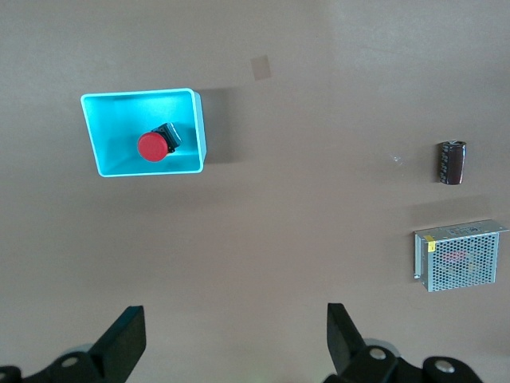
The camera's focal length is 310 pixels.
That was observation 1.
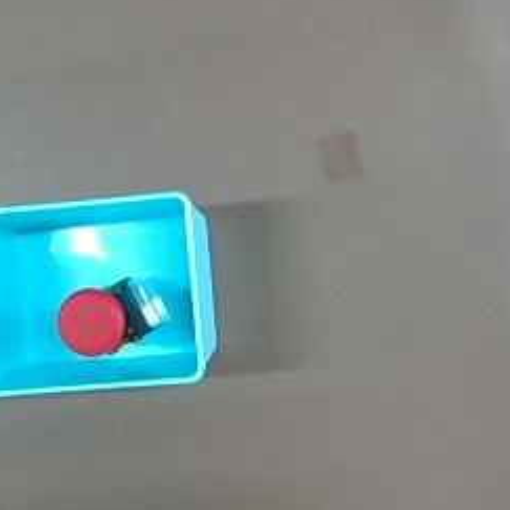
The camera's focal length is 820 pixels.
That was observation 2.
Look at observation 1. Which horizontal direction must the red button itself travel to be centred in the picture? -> Right
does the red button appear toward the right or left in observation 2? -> Left
